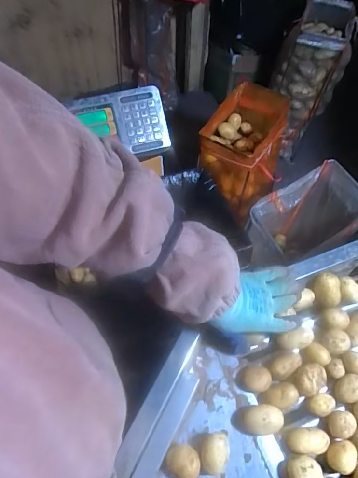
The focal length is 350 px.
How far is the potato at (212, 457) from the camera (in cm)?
45.0
